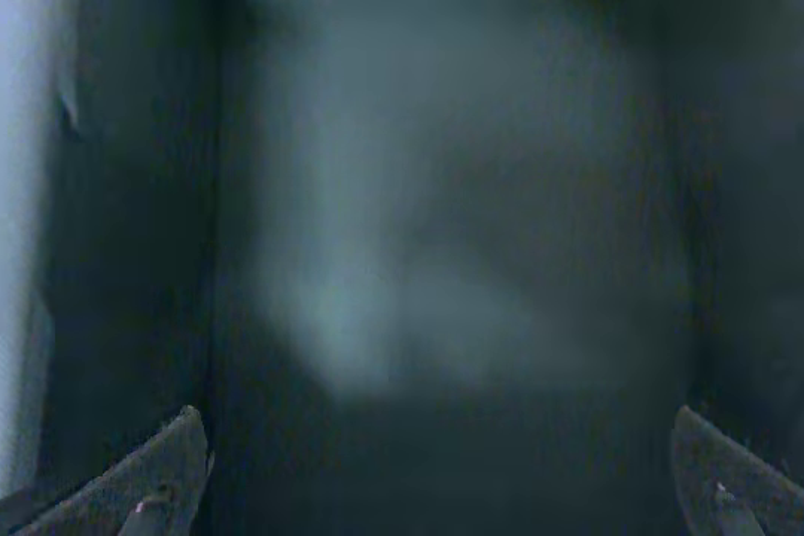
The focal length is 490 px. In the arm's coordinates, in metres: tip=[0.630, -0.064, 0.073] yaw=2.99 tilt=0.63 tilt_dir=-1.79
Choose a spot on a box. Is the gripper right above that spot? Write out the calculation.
Box: pixel (451, 268)
Going straight down, the gripper lands at: (421, 407)
Offset right in the picture ≈ 0.011 m
Offset up in the picture ≈ 0.050 m
Picture right, in the arm's axes = (cos(yaw), sin(yaw)) = (cos(2.99), sin(2.99)) = (-0.989, 0.151)
Picture up, in the arm's axes = (-sin(yaw), cos(yaw)) = (-0.151, -0.989)
Move = offset right · picture right + offset up · picture up = 0.011 · (-0.989, 0.151) + 0.050 · (-0.151, -0.989) = (-0.018, -0.048) m
New position = tip + move = (0.630, -0.064) + (-0.018, -0.048) = (0.612, -0.112) m
Length of the move = √((-0.018)² + (-0.048)²) = 0.051 m
Lined up (within 0.02 m)? 0.051 ≥ 0.02, so no
